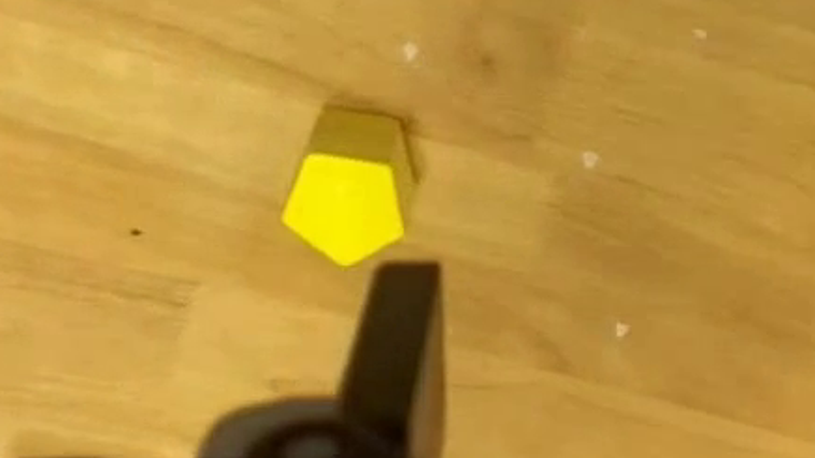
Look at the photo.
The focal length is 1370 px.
How much length does the yellow block at pixel 352,193 have (m)?
0.054
How far away from the viewer does the yellow block at pixel 352,193 sit (m)?
0.463
I'm wondering whether the yellow block at pixel 352,193 is less wide than 0.09 m. Reply YES or NO.
YES
